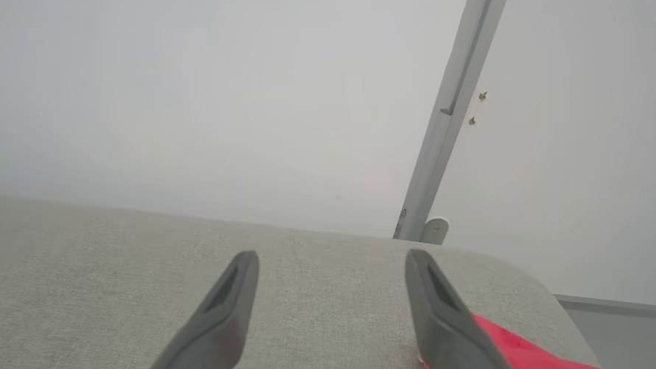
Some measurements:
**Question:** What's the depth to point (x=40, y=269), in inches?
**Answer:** 11.8 in.

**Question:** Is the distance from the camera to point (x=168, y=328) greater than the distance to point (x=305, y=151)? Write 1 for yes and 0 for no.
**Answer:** 0

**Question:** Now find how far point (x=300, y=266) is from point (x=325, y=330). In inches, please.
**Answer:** 3.0 in.

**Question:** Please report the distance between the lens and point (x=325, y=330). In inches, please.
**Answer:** 11.6 in.

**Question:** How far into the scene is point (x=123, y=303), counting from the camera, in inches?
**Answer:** 11.1 in.

